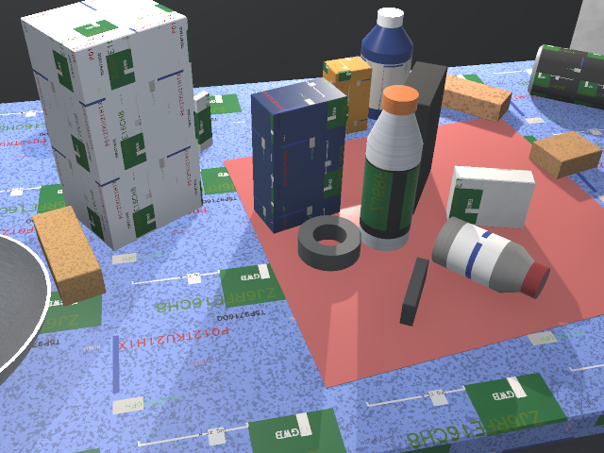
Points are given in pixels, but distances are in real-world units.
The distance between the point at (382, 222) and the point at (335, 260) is 2.2 inches.
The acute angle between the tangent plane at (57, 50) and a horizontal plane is 90 deg.
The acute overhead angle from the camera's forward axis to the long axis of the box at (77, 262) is 30 deg.
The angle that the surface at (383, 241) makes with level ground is 89 deg.
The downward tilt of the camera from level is 38 deg.
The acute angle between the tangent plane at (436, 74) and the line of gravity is 90 deg.
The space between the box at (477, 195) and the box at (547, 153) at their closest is 3.5 inches.
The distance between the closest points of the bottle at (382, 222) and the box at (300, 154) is 1.2 inches.
